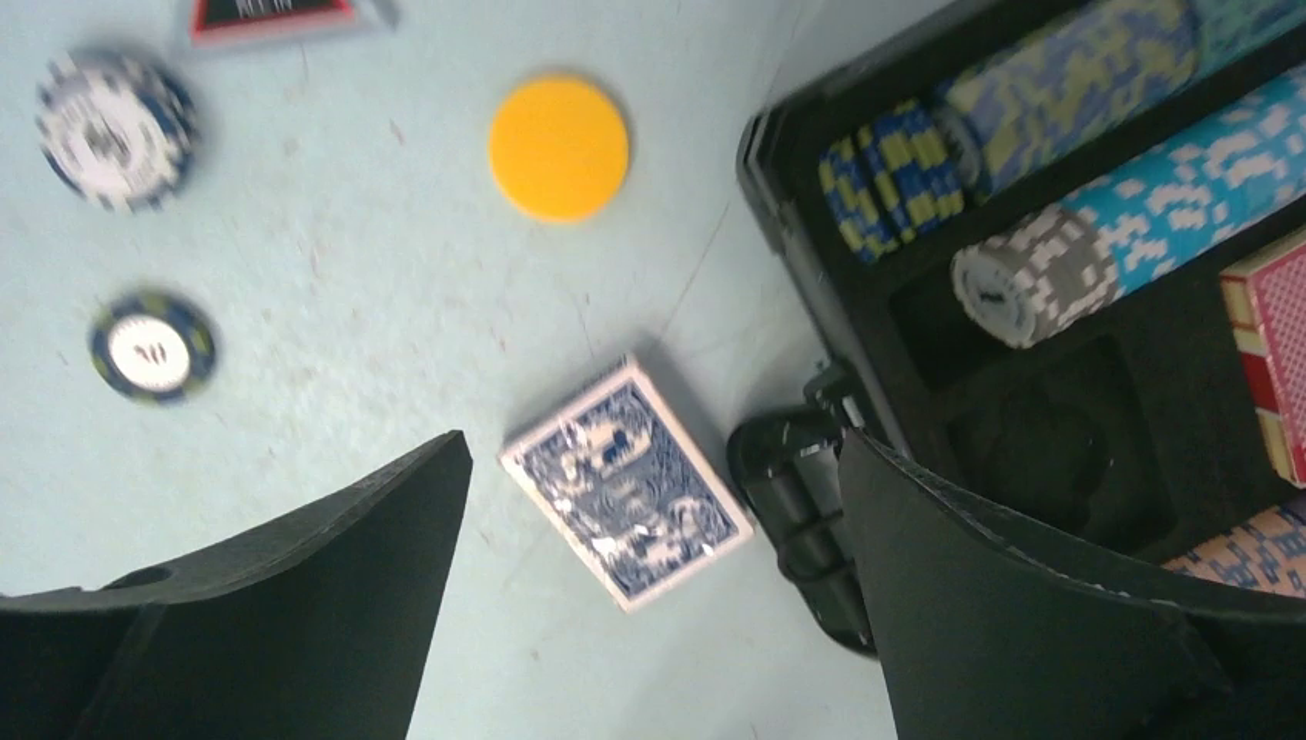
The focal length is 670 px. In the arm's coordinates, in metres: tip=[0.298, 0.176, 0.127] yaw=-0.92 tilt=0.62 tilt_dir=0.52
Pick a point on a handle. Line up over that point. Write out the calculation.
Handle: pixel (792, 494)
Spot straight below the gripper: (625, 330)
Offset right in the picture: about 0.065 m
Offset up in the picture: about -0.063 m
Picture right, in the arm's axes = (cos(yaw), sin(yaw)) = (cos(-0.92), sin(-0.92)) = (0.606, -0.796)
Picture up, in the arm's axes = (-sin(yaw), cos(yaw)) = (0.796, 0.606)
Move = offset right * picture right + offset up * picture up = 0.065 * (0.606, -0.796) + (-0.063) * (0.796, 0.606) = (-0.011, -0.090) m
New position = tip + move = (0.298, 0.176) + (-0.011, -0.090) = (0.287, 0.086) m
Length of the move = sqrt((-0.011)^2 + (-0.090)^2) = 0.091 m
Lined up before moving (within 0.02 m)? 0.091 >= 0.02, so no
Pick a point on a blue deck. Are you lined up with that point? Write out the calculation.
Blue deck: pixel (624, 503)
Spot straight below the gripper: (625, 330)
Offset right in the picture: about -0.002 m
Offset up in the picture: about -0.067 m
Picture right, in the arm's axes = (cos(yaw), sin(yaw)) = (cos(-0.92), sin(-0.92)) = (0.606, -0.796)
Picture up, in the arm's axes = (-sin(yaw), cos(yaw)) = (0.796, 0.606)
Move = offset right * picture right + offset up * picture up = -0.002 * (0.606, -0.796) + (-0.067) * (0.796, 0.606) = (-0.055, -0.039) m
New position = tip + move = (0.298, 0.176) + (-0.055, -0.039) = (0.243, 0.137) m
Length of the move = sqrt((-0.055)^2 + (-0.039)^2) = 0.067 m
Lined up (within 0.02 m)? 0.067 >= 0.02, so no
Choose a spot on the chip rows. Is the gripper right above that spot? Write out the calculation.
Chip rows: pixel (1109, 232)
Spot straight below the gripper: (625, 330)
Offset right in the picture: about 0.146 m
Offset up in the picture: about 0.043 m
Picture right, in the arm's axes = (cos(yaw), sin(yaw)) = (cos(-0.92), sin(-0.92)) = (0.606, -0.796)
Picture up, in the arm's axes = (-sin(yaw), cos(yaw)) = (0.796, 0.606)
Move = offset right * picture right + offset up * picture up = 0.146 * (0.606, -0.796) + 0.043 * (0.796, 0.606) = (0.123, -0.090) m
New position = tip + move = (0.298, 0.176) + (0.123, -0.090) = (0.421, 0.086) m
Length of the move = sqrt(0.123^2 + (-0.090)^2) = 0.152 m
Lined up (within 0.02 m)? 0.152 >= 0.02, so no
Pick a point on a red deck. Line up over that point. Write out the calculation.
Red deck: pixel (1271, 347)
Spot straight below the gripper: (625, 330)
Offset right in the picture: about 0.219 m
Offset up in the picture: about 0.003 m
Picture right, in the arm's axes = (cos(yaw), sin(yaw)) = (cos(-0.92), sin(-0.92)) = (0.606, -0.796)
Picture up, in the arm's axes = (-sin(yaw), cos(yaw)) = (0.796, 0.606)
Move = offset right * picture right + offset up * picture up = 0.219 * (0.606, -0.796) + 0.003 * (0.796, 0.606) = (0.135, -0.173) m
New position = tip + move = (0.298, 0.176) + (0.135, -0.173) = (0.433, 0.003) m
Length of the move = sqrt(0.135^2 + (-0.173)^2) = 0.219 m
Lined up before moving (within 0.02 m)? 0.219 >= 0.02, so no
